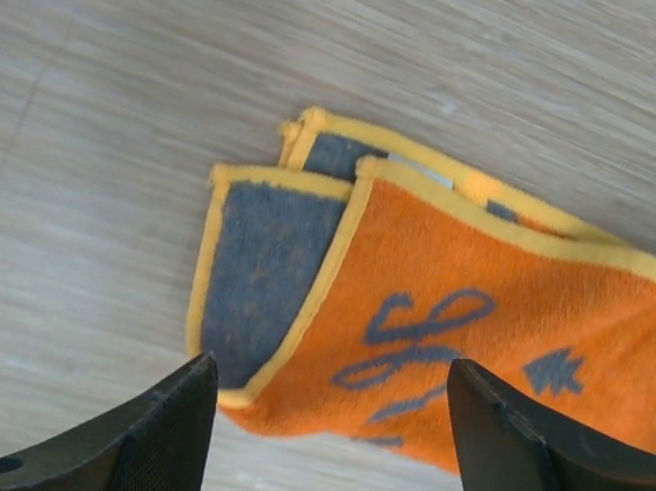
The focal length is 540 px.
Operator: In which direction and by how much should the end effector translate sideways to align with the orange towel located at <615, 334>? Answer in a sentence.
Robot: My estimate is 128 mm right.
